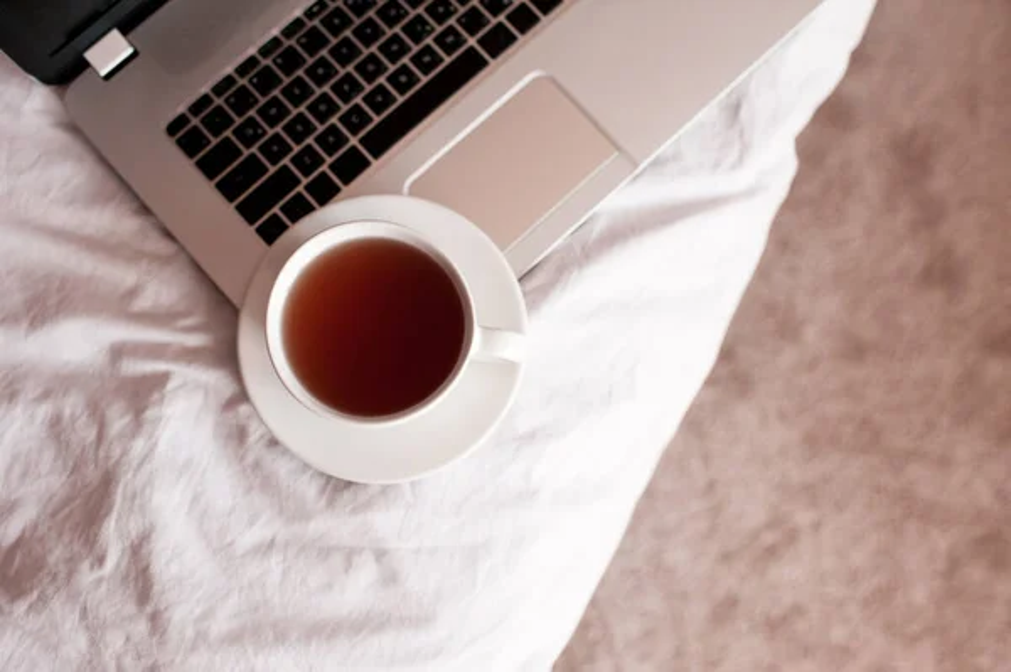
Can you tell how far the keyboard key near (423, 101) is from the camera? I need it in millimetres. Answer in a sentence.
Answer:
The keyboard key near (423, 101) sits about 825 millimeters away.
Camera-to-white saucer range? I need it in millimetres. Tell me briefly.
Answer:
Approximately 774 millimeters.
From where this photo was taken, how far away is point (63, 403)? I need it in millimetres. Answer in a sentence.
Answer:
The depth is 786 millimeters.
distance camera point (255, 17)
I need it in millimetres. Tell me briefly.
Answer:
Depth: 827 millimeters.
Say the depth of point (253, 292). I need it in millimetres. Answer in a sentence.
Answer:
I'd say 786 millimeters.
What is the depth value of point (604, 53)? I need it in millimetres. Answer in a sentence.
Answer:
I'd say 828 millimeters.
